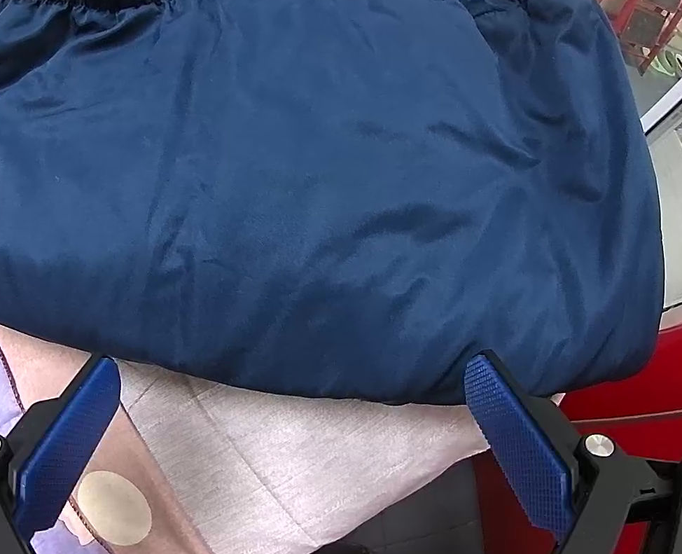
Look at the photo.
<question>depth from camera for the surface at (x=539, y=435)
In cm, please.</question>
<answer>8.4 centimetres.</answer>
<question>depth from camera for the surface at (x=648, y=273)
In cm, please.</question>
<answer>22.1 centimetres.</answer>
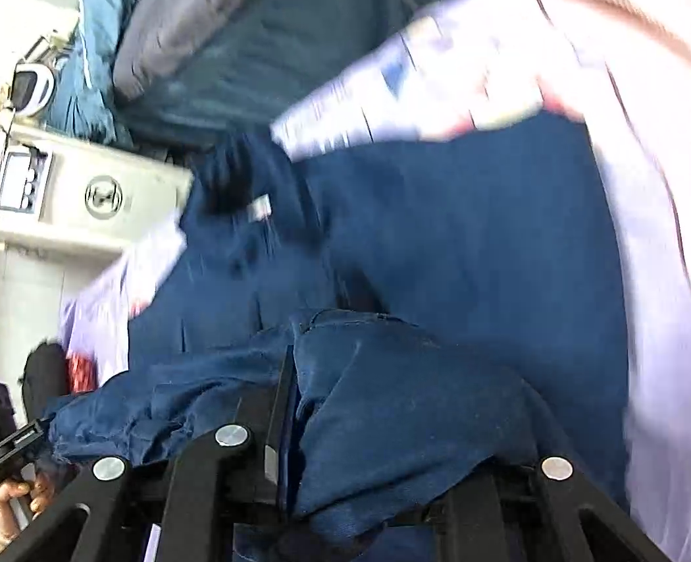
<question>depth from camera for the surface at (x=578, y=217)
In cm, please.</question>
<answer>22.3 centimetres.</answer>
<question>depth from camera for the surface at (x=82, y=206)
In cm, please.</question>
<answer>141.0 centimetres.</answer>
